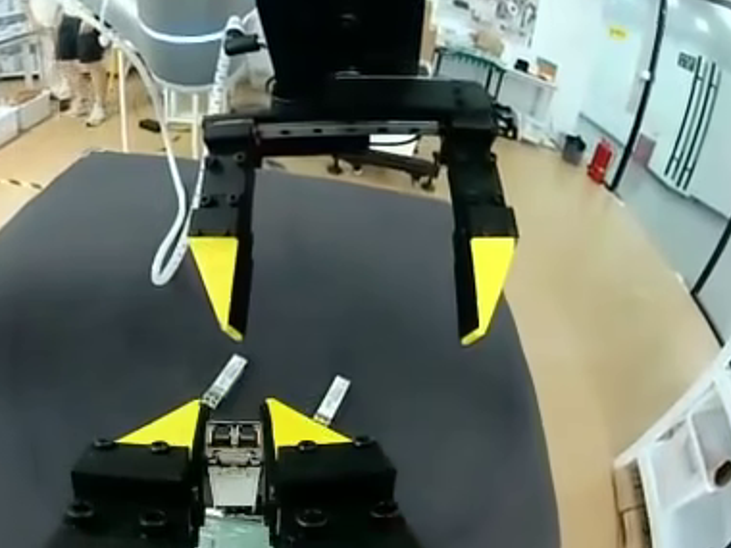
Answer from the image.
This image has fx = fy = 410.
Q: Depth estimate for the surface at <576, 154>, please. Measure in centimetres. Digits only.
A: 390.9
Q: Depth estimate for the small silver optical module located at <231, 468>, please. Measure in centimetres. Digits only.
A: 9.8
Q: Depth estimate for the surface at <587, 358>, please. Measure in centimetres. Digits only.
A: 163.3
Q: Depth estimate for the surface at <416, 185>, please. Measure in centimetres. Digits only.
A: 248.1
Q: Depth estimate for the surface at <120, 222>, please. Measure in centimetres. Digits only.
A: 44.8
